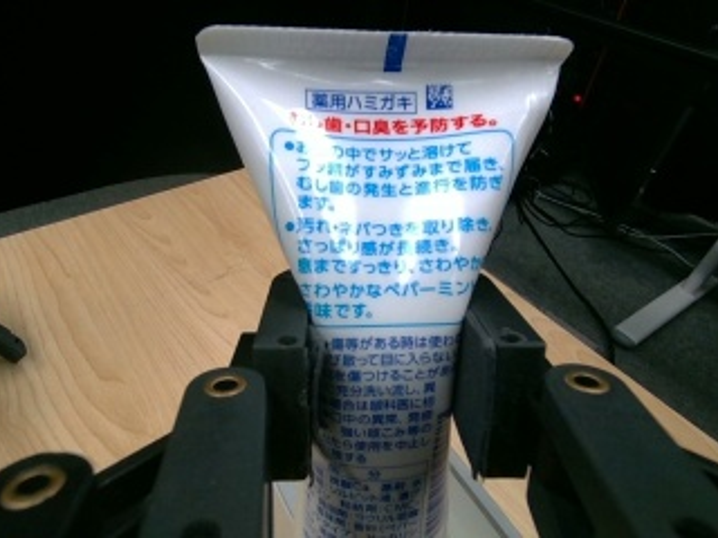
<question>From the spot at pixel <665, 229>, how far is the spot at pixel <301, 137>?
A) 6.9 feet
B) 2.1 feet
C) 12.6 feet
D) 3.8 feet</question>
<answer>A)</answer>
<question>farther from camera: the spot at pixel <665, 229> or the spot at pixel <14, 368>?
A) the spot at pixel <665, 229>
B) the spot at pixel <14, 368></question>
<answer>A)</answer>
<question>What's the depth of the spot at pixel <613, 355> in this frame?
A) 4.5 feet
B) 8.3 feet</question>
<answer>A)</answer>
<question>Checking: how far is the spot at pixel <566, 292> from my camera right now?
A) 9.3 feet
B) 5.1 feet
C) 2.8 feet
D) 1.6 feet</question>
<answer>B)</answer>
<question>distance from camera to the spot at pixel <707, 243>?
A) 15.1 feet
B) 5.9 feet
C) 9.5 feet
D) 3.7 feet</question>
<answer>B)</answer>
